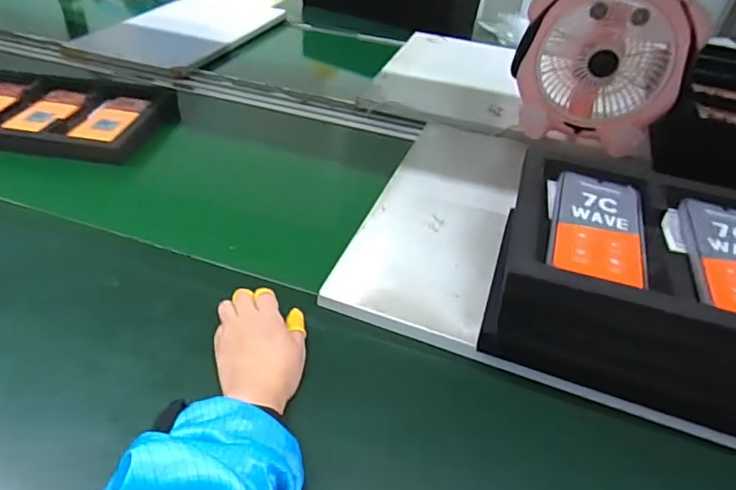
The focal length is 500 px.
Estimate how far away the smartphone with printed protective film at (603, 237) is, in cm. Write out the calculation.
Edge pixels: (562, 172), (645, 288)
Real size ≈ 13.1 cm
Size in the image = √((645 − 562)² + (288 − 172)²) = 143 px
Distance from the camera = focal length × real size ÷ size in the image = 500 × 13.1 ÷ 143 = 45.8 cm
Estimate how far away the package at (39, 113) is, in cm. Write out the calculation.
Edge pixels: (1, 126), (87, 97)
Real size ≈ 15.3 cm
Size in the image = √((87 − 1)² + (126 − 97)²) = 91 px
Distance from the camera = focal length × real size ÷ size in the image = 500 × 15.3 ÷ 91 = 84.1 cm
